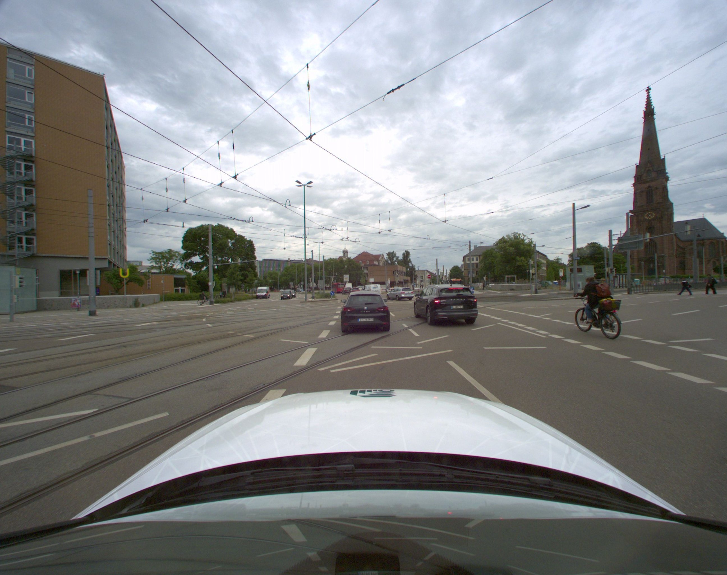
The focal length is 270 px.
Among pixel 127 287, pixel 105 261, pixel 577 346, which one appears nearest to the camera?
pixel 577 346

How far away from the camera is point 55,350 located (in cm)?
762

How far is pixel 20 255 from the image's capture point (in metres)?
38.4

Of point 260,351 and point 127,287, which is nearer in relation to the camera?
point 260,351

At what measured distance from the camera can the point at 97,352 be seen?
7.18 m

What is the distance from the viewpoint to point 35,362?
20.5 feet

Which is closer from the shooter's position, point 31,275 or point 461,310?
point 461,310

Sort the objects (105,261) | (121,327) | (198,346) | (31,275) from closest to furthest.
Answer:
1. (198,346)
2. (121,327)
3. (31,275)
4. (105,261)

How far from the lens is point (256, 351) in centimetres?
683

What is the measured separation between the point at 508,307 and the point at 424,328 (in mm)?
10629

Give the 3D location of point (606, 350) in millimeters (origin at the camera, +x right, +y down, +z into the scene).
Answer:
(5279, 1420, 6036)

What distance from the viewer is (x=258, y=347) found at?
733 cm

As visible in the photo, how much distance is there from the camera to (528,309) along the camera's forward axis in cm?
1566

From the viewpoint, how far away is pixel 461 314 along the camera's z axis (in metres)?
9.71

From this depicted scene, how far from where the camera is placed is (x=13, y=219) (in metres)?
39.8

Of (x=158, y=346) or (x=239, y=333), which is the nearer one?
(x=158, y=346)

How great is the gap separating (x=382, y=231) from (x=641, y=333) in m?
14.7

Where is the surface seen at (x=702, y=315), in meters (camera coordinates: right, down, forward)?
(13.89, 1.24, 11.32)

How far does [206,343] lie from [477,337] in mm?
7917

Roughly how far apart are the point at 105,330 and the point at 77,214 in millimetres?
50007

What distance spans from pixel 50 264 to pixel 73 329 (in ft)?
155

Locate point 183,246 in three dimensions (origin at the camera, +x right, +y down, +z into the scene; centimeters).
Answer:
(-4836, -1015, 7106)

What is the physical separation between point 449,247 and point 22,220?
61.1 metres
